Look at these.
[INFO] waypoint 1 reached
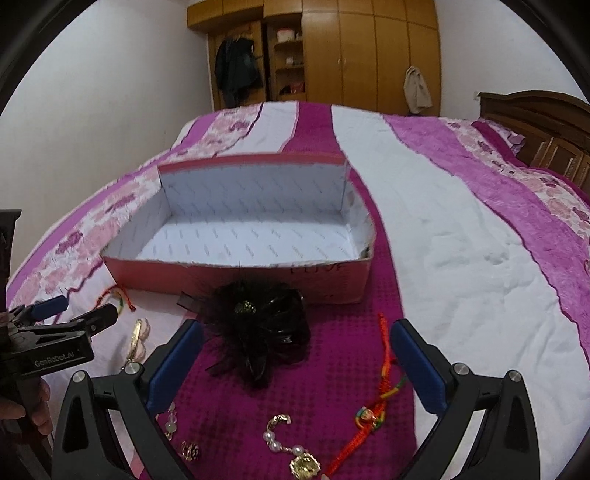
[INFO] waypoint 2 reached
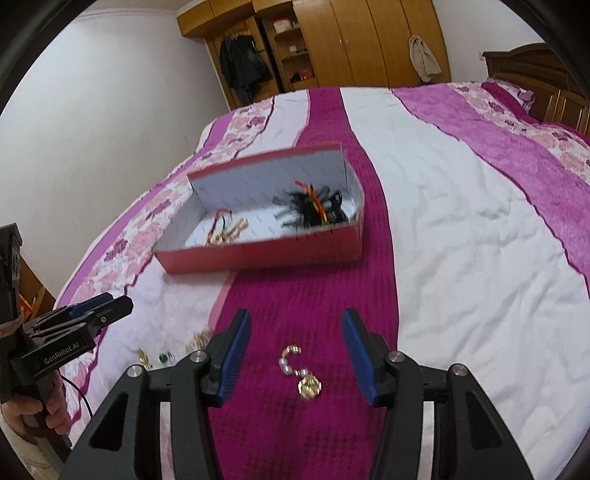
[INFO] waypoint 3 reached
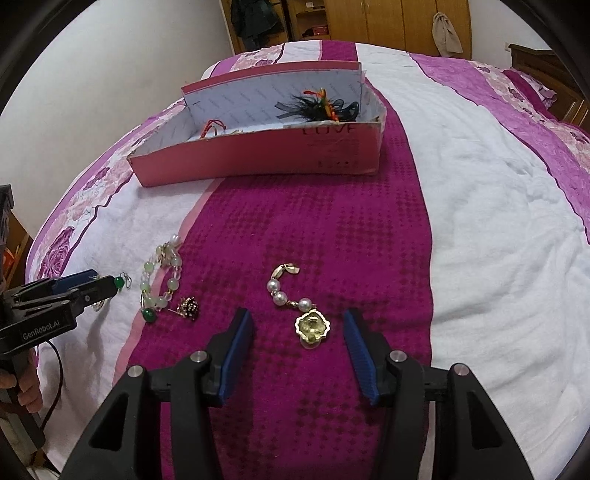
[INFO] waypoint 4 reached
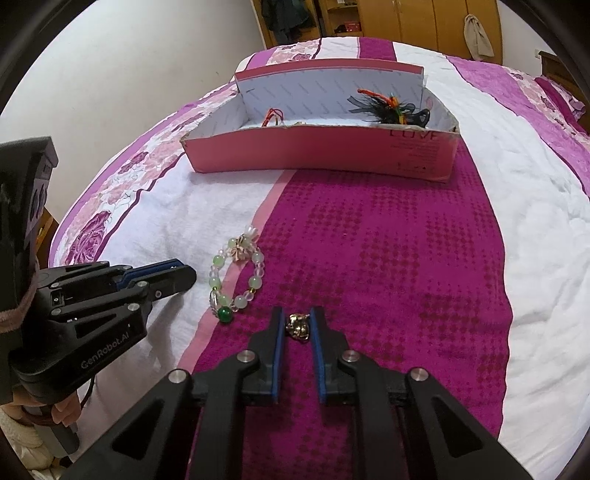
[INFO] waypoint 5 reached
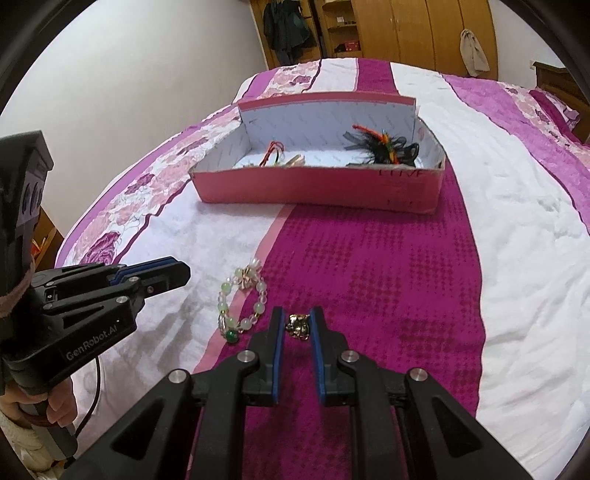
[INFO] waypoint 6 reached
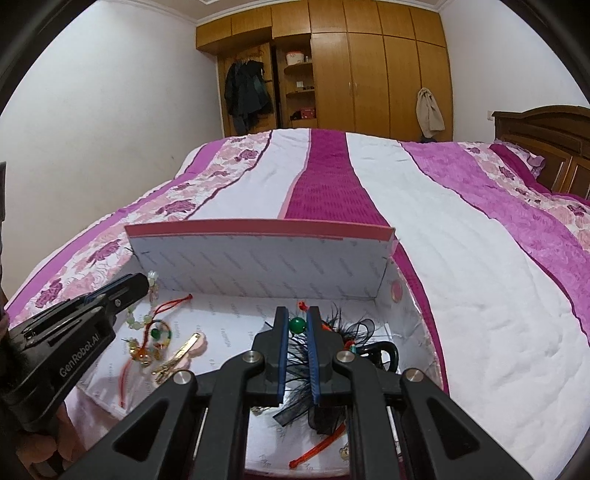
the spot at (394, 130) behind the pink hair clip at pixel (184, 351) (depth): 185.5 centimetres
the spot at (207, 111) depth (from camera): 232.8 centimetres
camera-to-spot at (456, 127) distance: 172.8 centimetres
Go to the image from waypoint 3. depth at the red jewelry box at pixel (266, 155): 17.6 centimetres
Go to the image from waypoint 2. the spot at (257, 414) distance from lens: 14.3 centimetres
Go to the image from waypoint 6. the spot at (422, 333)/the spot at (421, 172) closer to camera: the spot at (422, 333)
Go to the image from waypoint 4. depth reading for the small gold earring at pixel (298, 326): 11.3 centimetres
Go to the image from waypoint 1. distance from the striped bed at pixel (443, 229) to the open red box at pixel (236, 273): 26.9 centimetres
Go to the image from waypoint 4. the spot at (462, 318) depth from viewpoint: 9.5 centimetres
